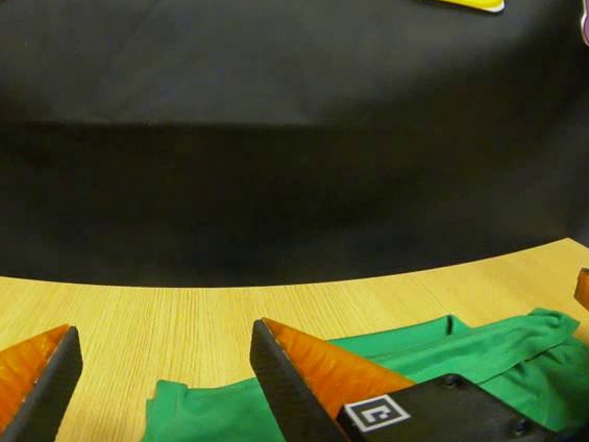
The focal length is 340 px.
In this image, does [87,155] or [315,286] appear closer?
[87,155]

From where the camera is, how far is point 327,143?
0.31 meters

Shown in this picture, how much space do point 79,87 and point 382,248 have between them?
364mm

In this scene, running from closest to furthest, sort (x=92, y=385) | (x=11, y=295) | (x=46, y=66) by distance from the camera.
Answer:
(x=92, y=385)
(x=46, y=66)
(x=11, y=295)

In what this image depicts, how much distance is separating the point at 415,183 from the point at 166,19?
1.011 ft

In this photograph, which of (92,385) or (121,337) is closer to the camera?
(92,385)

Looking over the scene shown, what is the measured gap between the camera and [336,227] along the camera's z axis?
350 millimetres

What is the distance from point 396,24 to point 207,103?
213 millimetres

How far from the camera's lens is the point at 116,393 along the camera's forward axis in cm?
17.7

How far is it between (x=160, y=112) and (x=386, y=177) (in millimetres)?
232

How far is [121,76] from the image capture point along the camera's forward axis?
232mm

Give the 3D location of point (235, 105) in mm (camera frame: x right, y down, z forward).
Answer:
(-47, -113, 270)

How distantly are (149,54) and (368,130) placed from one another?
0.22 metres

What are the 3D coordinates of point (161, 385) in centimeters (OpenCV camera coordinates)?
(-8.0, 13.5, 19.7)

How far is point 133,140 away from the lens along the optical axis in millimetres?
258

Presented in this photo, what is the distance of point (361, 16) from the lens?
26.5cm

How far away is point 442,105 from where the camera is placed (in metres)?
0.31

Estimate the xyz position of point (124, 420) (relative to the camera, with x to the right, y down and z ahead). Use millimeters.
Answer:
(-89, 150, 158)

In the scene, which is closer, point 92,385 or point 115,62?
point 92,385

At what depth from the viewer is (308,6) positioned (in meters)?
0.25

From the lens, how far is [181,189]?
291 mm

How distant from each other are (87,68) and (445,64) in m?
0.35

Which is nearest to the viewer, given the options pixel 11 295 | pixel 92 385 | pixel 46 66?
pixel 92 385
